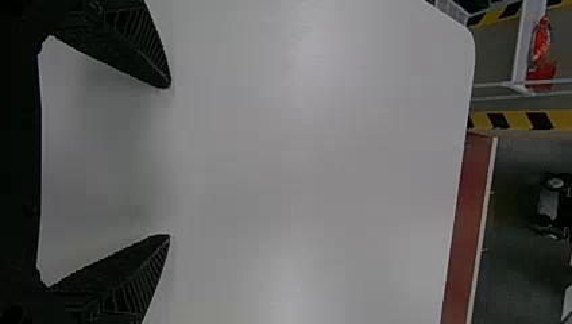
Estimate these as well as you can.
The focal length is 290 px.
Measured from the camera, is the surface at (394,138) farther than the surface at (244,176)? Yes.
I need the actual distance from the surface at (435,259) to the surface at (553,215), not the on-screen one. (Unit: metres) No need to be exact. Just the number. 4.37
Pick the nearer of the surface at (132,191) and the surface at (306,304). surface at (132,191)
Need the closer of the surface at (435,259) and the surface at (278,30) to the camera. surface at (278,30)
